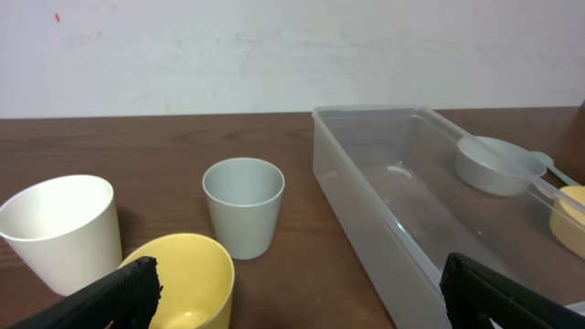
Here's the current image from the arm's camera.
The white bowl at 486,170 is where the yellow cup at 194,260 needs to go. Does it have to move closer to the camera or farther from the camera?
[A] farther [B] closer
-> A
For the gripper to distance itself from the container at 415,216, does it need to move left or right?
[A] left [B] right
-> A
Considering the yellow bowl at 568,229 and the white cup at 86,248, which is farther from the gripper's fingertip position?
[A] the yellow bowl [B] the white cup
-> A
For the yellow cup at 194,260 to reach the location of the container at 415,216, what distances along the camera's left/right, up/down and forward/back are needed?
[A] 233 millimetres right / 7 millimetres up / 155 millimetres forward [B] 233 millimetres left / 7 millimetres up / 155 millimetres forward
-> A
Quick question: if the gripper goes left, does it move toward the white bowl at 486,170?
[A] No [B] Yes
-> A
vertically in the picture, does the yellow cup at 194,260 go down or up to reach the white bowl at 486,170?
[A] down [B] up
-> B
